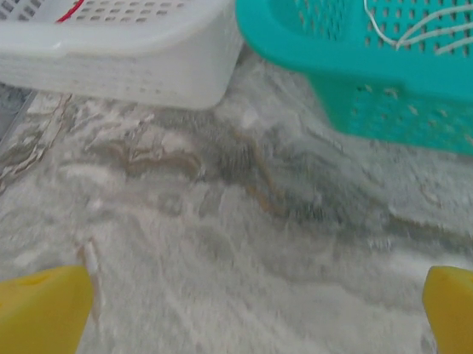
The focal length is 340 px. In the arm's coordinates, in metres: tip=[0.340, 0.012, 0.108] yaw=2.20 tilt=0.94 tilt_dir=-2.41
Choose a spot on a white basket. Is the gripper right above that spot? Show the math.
White basket: pixel (151, 37)
Going straight down, the gripper lands at: (281, 310)
Gap right in the picture ~ -0.036 m
Gap up in the picture ~ 0.086 m
Picture right, in the arm's axes = (cos(yaw), sin(yaw)) = (cos(2.20), sin(2.20)) = (-0.589, 0.808)
Picture up, in the arm's axes = (-sin(yaw), cos(yaw)) = (-0.808, -0.589)
Move = gap right * picture right + gap up * picture up = -0.036 * (-0.589, 0.808) + 0.086 * (-0.808, -0.589) = (-0.048, -0.080) m
Target = tip + move = (0.340, 0.012) + (-0.048, -0.080) = (0.292, -0.068) m
Length of the move = sqrt((-0.048)**2 + (-0.080)**2) = 0.093 m
Lined up (within 0.02 m)? 0.093 >= 0.02, so no
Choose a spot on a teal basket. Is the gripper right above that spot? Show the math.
Teal basket: pixel (454, 100)
Going straight down, the gripper lands at: (281, 310)
Gap right in the picture ~ 0.061 m
Gap up in the picture ~ 0.050 m
Picture right, in the arm's axes = (cos(yaw), sin(yaw)) = (cos(2.20), sin(2.20)) = (-0.589, 0.808)
Picture up, in the arm's axes = (-sin(yaw), cos(yaw)) = (-0.808, -0.589)
Move = gap right * picture right + gap up * picture up = 0.061 * (-0.589, 0.808) + 0.050 * (-0.808, -0.589) = (-0.076, 0.020) m
Target = tip + move = (0.340, 0.012) + (-0.076, 0.020) = (0.264, 0.032) m
Length of the move = sqrt((-0.076)**2 + 0.020**2) = 0.079 m
Lined up (within 0.02 m)? 0.079 >= 0.02, so no
